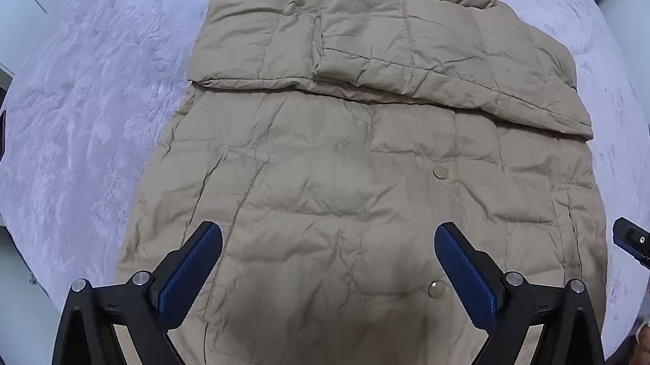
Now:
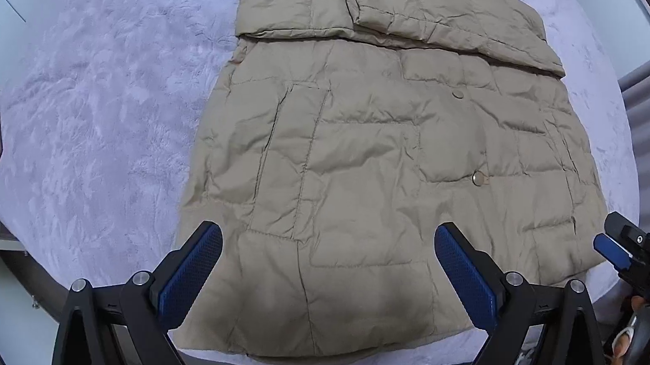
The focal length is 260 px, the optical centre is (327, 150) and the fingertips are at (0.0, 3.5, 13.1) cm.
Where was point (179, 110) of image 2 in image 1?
[131, 159]
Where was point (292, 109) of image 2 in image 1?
[218, 185]
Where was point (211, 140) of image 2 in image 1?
[142, 205]
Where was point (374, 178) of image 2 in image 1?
[295, 280]
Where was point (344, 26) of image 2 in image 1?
[301, 76]
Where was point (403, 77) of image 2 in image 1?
[368, 147]
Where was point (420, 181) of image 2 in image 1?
[349, 292]
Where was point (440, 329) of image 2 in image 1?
out of view
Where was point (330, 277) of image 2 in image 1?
[230, 364]
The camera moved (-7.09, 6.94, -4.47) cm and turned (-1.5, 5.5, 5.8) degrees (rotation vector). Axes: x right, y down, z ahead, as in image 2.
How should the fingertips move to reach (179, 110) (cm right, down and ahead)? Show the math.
Same point in image 1: (131, 159)
Lens distortion: too large to triangulate
Depth by eye ~ 24.5 cm
Right of the camera ~ -15.9 cm
Down from the camera ~ -4.3 cm
Offset = (right, down, depth) - fingertips = (-15.9, -4.3, 24.5) - (0.0, 3.5, 13.1) = (-15.9, -7.8, 11.4) cm
Would closing now pinch that exact spot? no
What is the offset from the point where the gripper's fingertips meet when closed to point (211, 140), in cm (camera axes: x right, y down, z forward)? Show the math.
Same point in image 1: (142, 205)
Lens distortion: too large to triangulate
Depth by eye ~ 21.3 cm
Right of the camera ~ -10.3 cm
Down from the camera ~ -0.9 cm
Offset = (right, down, depth) - fingertips = (-10.3, -0.9, 21.3) - (0.0, 3.5, 13.1) = (-10.3, -4.4, 8.2) cm
Would closing now pinch that exact spot? no
